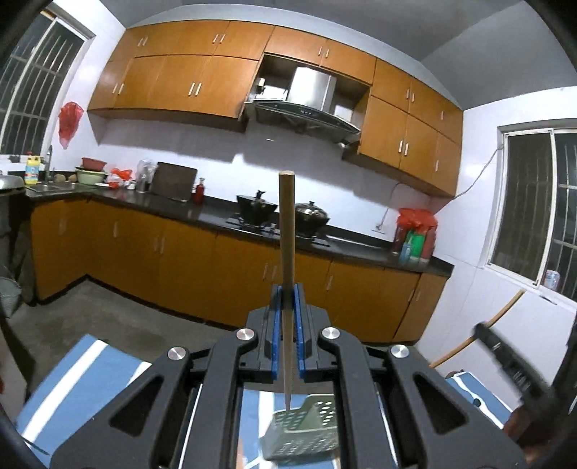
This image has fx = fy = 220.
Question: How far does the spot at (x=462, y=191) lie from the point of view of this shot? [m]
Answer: 1.56 m

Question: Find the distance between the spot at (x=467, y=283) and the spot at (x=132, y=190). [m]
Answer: 2.95 m

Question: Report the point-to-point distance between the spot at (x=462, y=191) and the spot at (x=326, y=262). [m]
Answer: 1.49 m

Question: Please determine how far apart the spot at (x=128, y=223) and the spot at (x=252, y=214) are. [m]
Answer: 0.88 m

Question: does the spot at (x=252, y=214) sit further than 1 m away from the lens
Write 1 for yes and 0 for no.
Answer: 1

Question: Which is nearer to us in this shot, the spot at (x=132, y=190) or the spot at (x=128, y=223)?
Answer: the spot at (x=128, y=223)

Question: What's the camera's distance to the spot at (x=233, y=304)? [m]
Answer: 1.41 m

